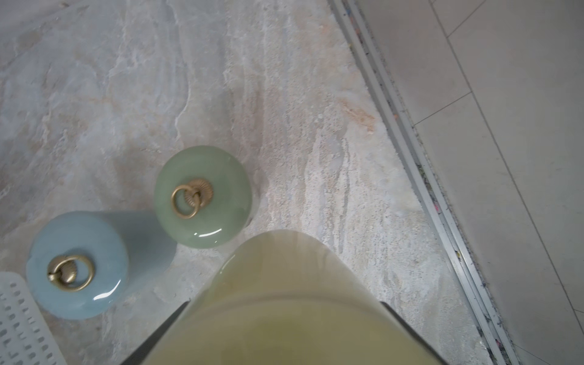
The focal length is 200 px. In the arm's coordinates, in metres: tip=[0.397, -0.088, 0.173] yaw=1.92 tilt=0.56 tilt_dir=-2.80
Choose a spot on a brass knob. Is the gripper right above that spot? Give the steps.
Brass knob: pixel (61, 270)
Going straight down, the gripper lands at: (283, 248)
Offset right in the image ≈ -0.168 m
Offset up in the image ≈ -0.002 m
Image right, in the arm's axes = (cos(yaw), sin(yaw)) = (cos(1.92), sin(1.92)) = (-0.342, 0.940)
Image up, in the arm's axes = (-sin(yaw), cos(yaw)) = (-0.940, -0.342)
Move = offset right · image right + offset up · image up = -0.168 · (-0.342, 0.940) + (-0.002) · (-0.940, -0.342) = (0.059, -0.157) m
New position = tip + move = (0.397, -0.088) + (0.059, -0.157) = (0.456, -0.245) m
Distance to move = √(0.059² + (-0.157)²) = 0.168 m
Lined up (within 0.02 m)? 0.168 ≥ 0.02, so no
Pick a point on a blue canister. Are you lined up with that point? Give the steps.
Blue canister: pixel (98, 254)
Going straight down, the gripper lands at: (283, 248)
Offset right in the image ≈ -0.144 m
Offset up in the image ≈ 0.010 m (measured in the arm's xy plane; from this camera angle, the point appears below the landing spot)
Image right, in the arm's axes = (cos(yaw), sin(yaw)) = (cos(1.92), sin(1.92)) = (-0.342, 0.940)
Image up, in the arm's axes = (-sin(yaw), cos(yaw)) = (-0.940, -0.342)
Move = offset right · image right + offset up · image up = -0.144 · (-0.342, 0.940) + 0.010 · (-0.940, -0.342) = (0.040, -0.139) m
New position = tip + move = (0.397, -0.088) + (0.040, -0.139) = (0.437, -0.227) m
Distance to move = √(0.040² + (-0.139)²) = 0.145 m
Lined up (within 0.02 m)? 0.145 ≥ 0.02, so no
